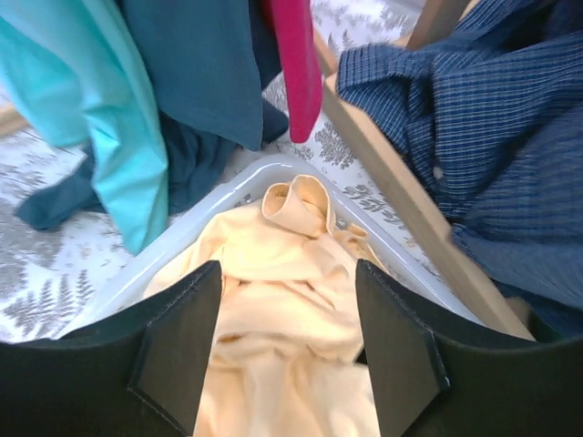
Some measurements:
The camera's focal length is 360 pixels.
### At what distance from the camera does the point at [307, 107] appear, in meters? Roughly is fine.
Approx. 0.24 m

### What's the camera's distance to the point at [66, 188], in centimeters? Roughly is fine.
Approx. 37 cm

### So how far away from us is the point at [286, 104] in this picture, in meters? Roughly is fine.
Approx. 0.43 m

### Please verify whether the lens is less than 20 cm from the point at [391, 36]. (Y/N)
N

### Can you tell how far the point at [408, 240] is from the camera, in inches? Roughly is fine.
Approx. 15 in

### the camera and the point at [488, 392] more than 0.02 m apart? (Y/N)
Y

